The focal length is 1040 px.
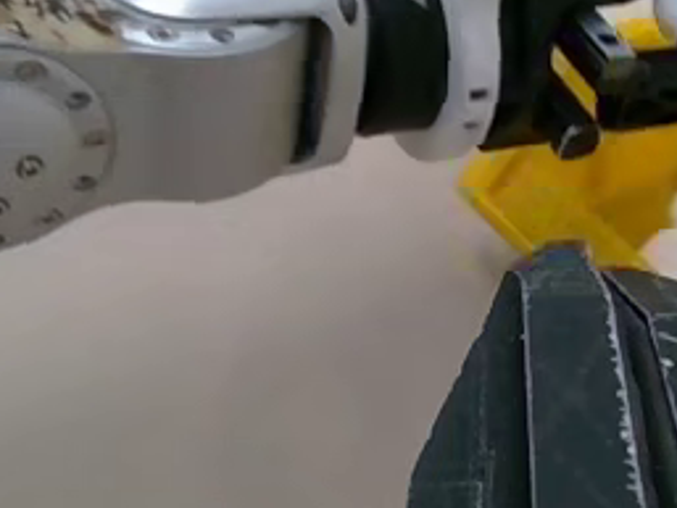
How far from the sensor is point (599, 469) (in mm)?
62

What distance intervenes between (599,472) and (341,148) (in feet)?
0.711

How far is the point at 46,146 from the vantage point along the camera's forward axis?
0.231 m

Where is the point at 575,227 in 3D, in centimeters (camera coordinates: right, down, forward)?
(7.8, -0.9, 33.7)

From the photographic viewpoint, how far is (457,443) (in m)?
0.068

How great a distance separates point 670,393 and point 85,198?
7.75 inches

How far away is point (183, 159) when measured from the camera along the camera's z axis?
25.3 centimetres

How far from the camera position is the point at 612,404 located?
6.6 cm

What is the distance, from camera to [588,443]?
0.064 meters

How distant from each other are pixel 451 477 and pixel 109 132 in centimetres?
18.4

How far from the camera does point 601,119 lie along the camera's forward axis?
290 millimetres

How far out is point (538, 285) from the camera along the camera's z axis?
3.14 inches

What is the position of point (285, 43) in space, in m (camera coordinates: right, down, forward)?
(-0.011, -0.049, 0.243)

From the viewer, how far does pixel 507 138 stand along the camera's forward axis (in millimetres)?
297

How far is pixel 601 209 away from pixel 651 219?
0.81 inches

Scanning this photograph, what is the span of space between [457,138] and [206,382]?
11.7 centimetres

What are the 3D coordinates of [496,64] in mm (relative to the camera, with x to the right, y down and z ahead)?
(41, -50, 269)
